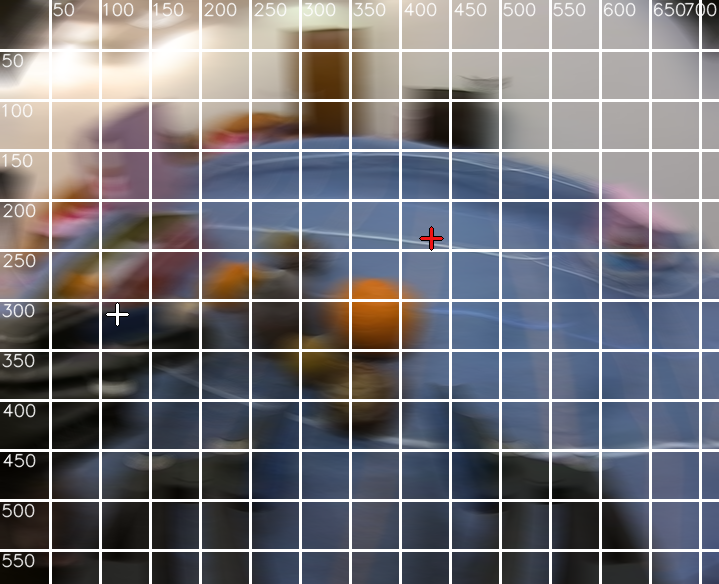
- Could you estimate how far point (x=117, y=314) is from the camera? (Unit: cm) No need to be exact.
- Approximately 12 cm.
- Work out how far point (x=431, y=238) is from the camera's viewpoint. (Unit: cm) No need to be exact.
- Approximately 27 cm.
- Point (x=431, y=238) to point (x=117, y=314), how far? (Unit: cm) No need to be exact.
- Approximately 26 cm.
